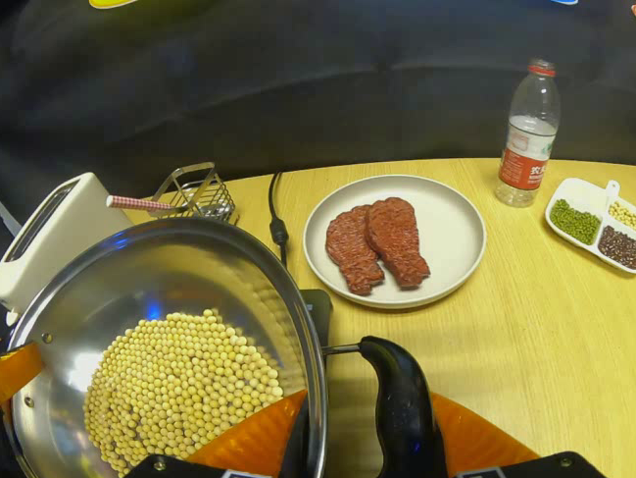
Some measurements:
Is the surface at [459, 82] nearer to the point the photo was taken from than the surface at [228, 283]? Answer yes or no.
No.

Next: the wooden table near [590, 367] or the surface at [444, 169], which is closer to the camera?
wooden table near [590, 367]

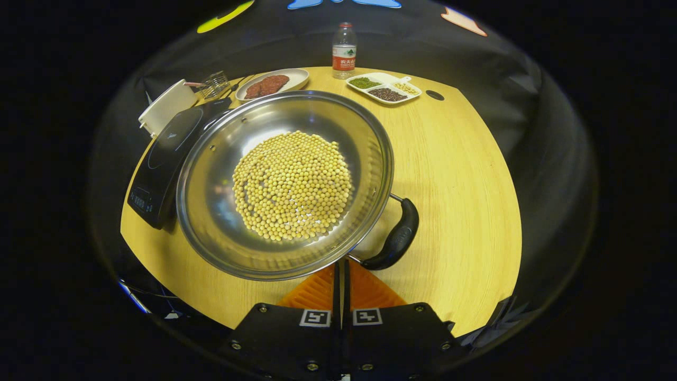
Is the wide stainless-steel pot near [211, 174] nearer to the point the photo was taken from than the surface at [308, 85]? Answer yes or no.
Yes.

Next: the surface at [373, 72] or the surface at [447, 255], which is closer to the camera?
surface at [447, 255]

